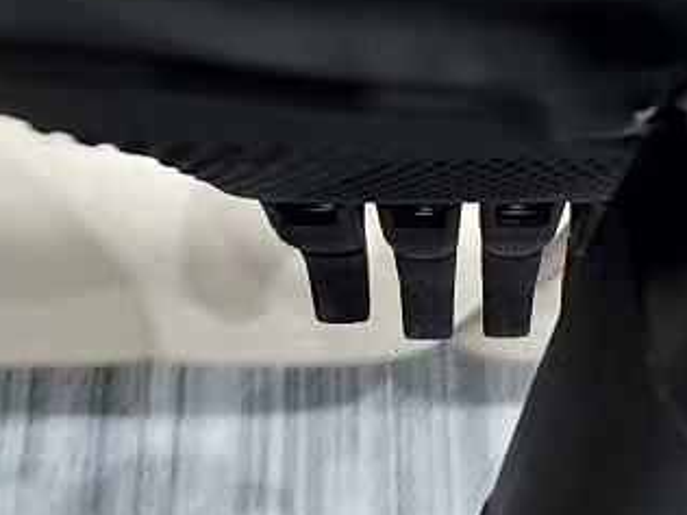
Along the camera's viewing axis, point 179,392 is 64 centimetres out.
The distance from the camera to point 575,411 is 7 centimetres.
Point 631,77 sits 6 centimetres from the camera.
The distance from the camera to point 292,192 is 9 centimetres.
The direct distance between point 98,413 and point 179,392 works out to 6 centimetres.
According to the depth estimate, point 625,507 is 6 centimetres from the camera.
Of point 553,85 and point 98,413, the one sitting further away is point 98,413.
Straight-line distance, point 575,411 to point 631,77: 4 centimetres.
